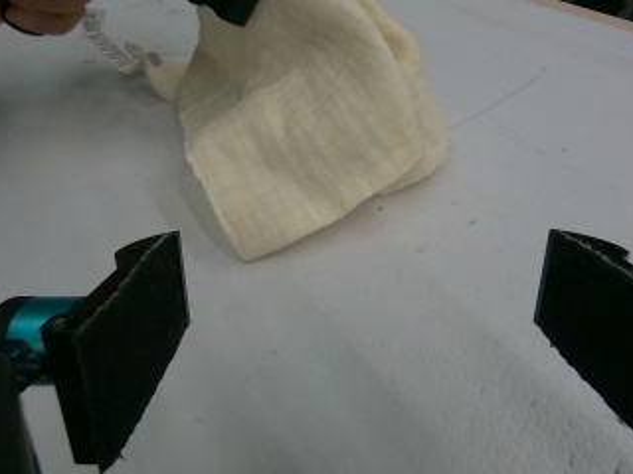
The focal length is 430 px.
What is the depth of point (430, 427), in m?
0.143
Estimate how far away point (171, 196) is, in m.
0.224
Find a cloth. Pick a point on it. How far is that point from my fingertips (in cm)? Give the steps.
Where the fingertips would meet: at (349, 261), depth ≈ 11.2 cm
Cloth: at (299, 95), depth ≈ 20.6 cm
Forward = object depth - fingertip depth = 20.6 - 11.2 = 9.4 cm
Right of the fingertips ≈ -1.7 cm
Down from the fingertips ≈ -7.4 cm
Straight-line distance = √(forward² + right² + down²) = √(9.4² + (-1.7)² + (-7.4)²) = 12.1 cm
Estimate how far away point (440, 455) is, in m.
0.137
